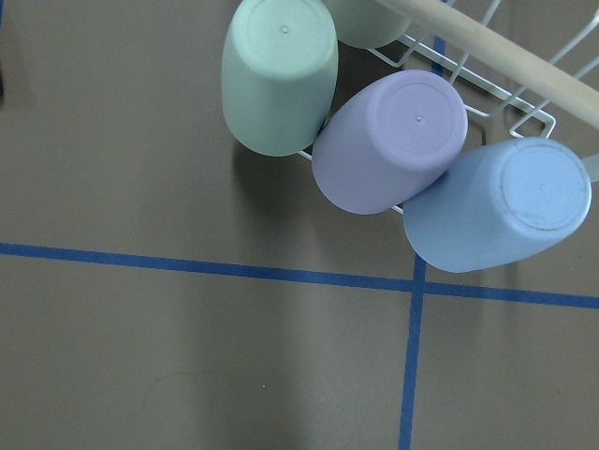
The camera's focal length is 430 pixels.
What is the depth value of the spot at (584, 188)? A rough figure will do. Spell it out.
Eight inches.

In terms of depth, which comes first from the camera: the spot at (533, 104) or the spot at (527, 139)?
The spot at (527, 139).

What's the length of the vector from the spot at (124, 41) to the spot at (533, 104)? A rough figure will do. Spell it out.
Fourteen inches.

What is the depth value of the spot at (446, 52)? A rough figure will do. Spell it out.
Fifteen inches.

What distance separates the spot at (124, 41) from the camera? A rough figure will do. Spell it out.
Fifteen inches.

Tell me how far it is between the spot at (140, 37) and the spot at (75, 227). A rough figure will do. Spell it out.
Seven inches.

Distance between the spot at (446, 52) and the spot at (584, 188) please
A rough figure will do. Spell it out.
Eight inches.

